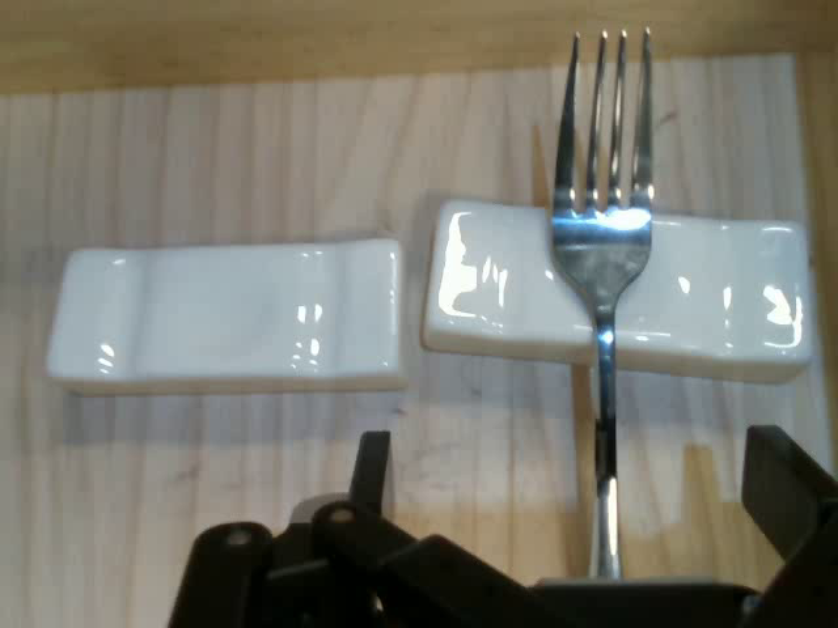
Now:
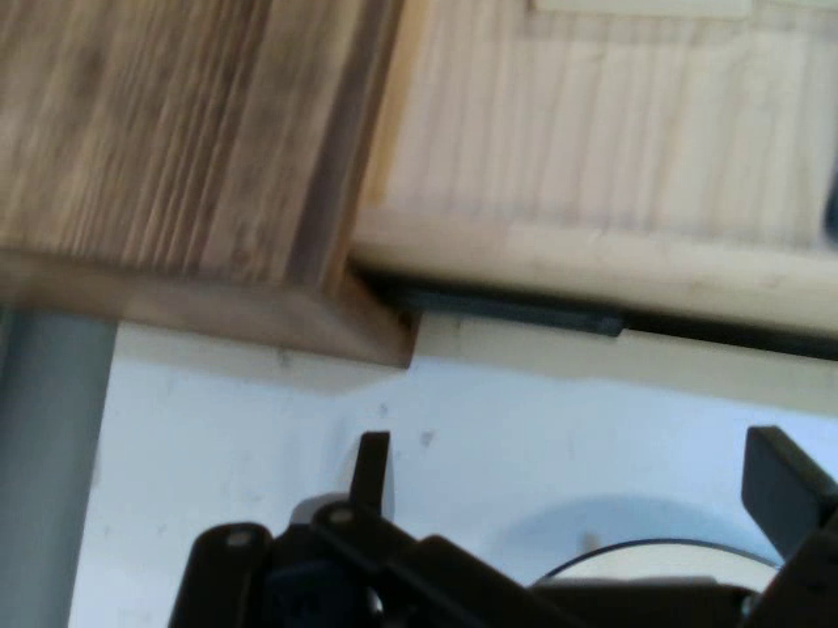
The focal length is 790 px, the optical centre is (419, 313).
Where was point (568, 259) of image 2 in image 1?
out of view
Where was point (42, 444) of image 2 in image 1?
out of view
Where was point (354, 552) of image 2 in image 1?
on the gripper
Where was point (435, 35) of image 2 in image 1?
out of view
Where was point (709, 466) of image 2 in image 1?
out of view
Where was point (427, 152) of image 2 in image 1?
out of view
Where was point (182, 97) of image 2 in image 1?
out of view
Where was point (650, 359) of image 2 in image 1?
out of view
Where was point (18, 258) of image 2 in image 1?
out of view
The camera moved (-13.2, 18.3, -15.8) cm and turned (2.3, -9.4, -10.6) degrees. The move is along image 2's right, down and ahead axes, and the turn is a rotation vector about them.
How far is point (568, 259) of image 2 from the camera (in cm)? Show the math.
Same point in image 1: out of view, so can't triangulate
Depth by eye ~ 28.9 cm
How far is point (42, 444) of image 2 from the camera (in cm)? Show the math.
Same point in image 1: out of view, so can't triangulate
Depth by eye ~ 58.4 cm
